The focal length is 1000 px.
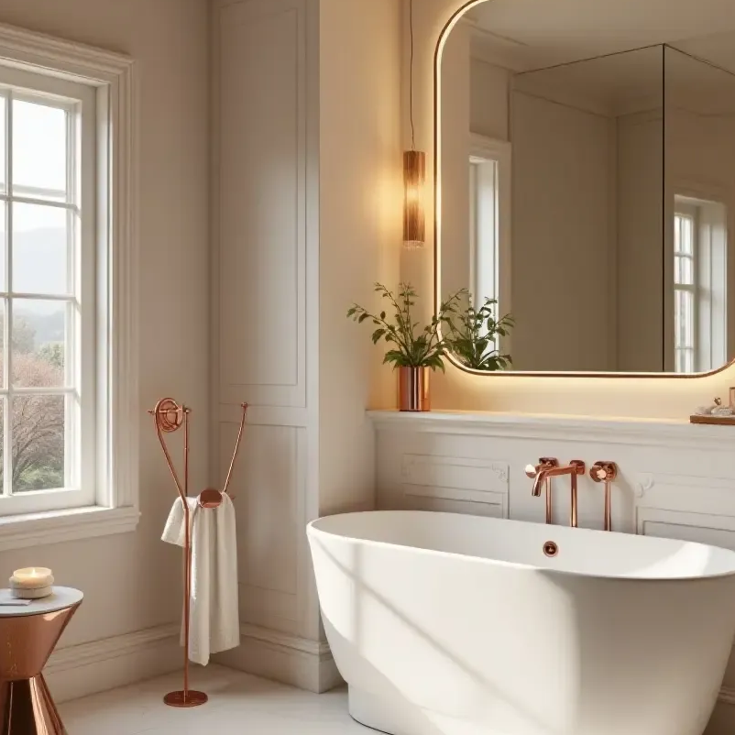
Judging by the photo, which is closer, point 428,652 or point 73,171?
point 428,652

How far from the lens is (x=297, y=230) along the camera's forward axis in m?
3.72

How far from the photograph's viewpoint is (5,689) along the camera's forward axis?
9.80 feet

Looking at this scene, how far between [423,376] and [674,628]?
5.03 feet

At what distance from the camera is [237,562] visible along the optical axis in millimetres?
3926

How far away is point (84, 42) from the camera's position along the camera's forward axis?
360cm

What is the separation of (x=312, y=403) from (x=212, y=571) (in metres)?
0.70

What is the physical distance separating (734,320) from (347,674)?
5.57 ft

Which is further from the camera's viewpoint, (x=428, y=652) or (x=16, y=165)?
(x=16, y=165)

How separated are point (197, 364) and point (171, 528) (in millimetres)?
714

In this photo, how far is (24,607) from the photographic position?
3.01 meters

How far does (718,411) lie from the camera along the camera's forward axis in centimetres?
305

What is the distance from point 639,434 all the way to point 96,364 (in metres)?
1.95

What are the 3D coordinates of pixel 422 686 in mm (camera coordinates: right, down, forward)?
(165, 967, 3007)

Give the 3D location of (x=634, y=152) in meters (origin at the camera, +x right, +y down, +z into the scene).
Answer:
(0.92, -0.74, 3.44)

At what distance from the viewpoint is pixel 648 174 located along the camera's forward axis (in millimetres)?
3407

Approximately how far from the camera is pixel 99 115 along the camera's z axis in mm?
3705

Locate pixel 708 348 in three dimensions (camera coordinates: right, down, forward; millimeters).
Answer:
(1119, -62, 3249)

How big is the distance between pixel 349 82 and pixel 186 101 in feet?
2.21

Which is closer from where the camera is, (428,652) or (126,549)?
(428,652)

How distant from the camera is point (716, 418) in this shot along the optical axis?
3.00m
